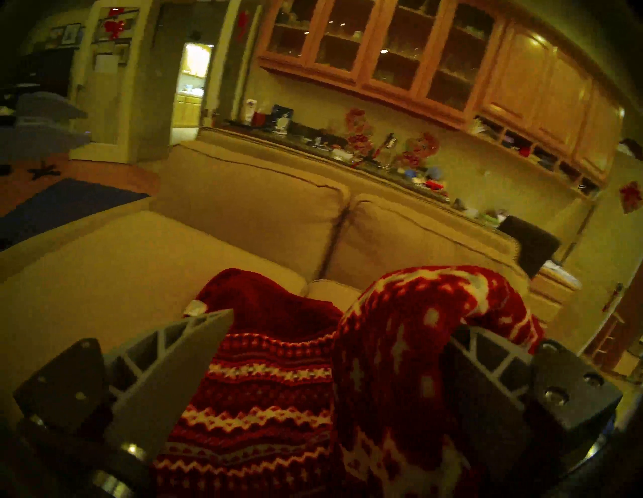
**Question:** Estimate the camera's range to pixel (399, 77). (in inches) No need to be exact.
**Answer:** Measured from the camera, pixel (399, 77) is 65 inches away.

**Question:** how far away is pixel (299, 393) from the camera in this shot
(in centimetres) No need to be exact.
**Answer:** Pixel (299, 393) appears at a camera distance of 33 centimetres.

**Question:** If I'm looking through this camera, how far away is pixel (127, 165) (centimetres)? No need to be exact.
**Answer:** The distance between the lens and pixel (127, 165) is 281 centimetres.

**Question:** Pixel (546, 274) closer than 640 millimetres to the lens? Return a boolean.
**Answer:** false

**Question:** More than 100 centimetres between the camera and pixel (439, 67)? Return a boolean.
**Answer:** true

